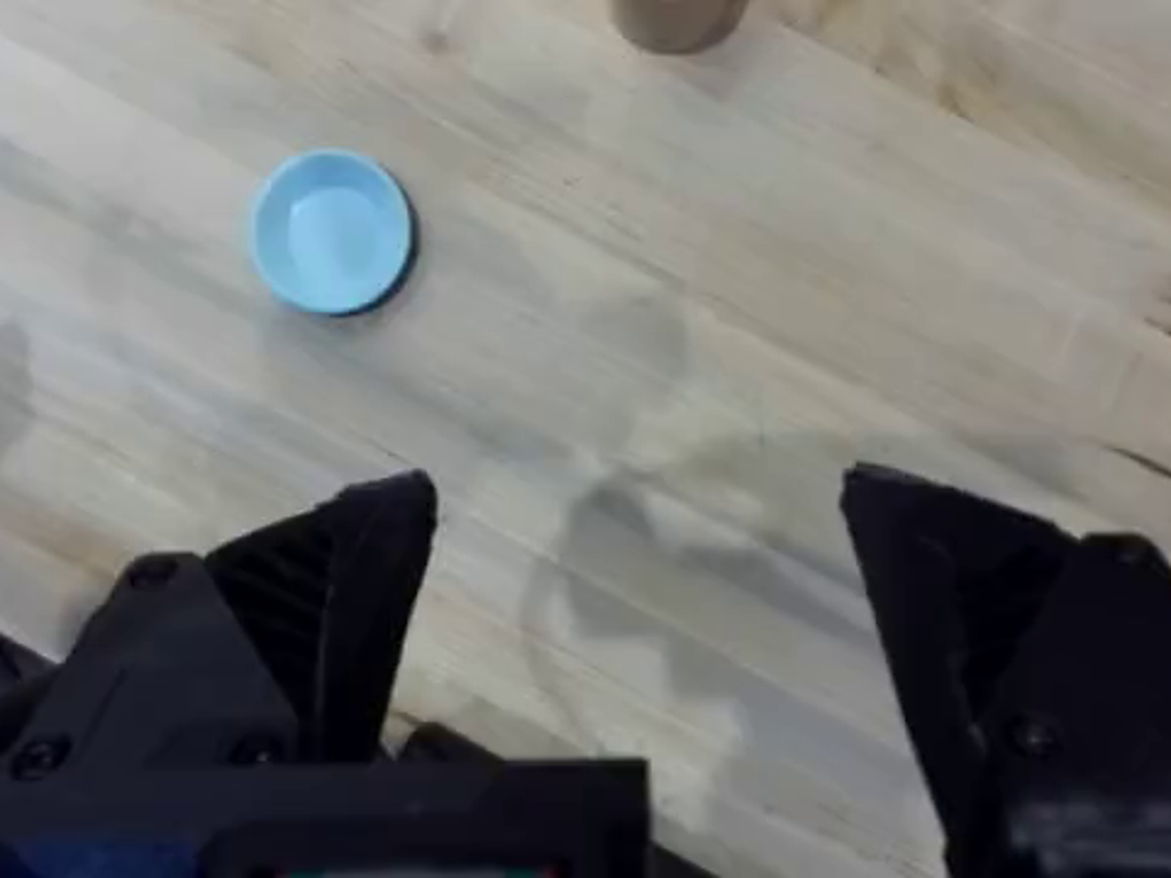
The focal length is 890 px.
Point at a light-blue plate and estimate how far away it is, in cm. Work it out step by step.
Location: (333, 235)
Opposite edges: (333, 149), (333, 313)
Apparent size = 313 - 149 = 164 px
Actual size ~ 7.9 cm
Distance from the camera = focal length * actual size / apparent size = 890 * 7.9 / 164 = 42.9 cm
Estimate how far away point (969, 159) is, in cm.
42.6
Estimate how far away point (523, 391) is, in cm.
43.7
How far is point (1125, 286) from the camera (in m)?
0.42
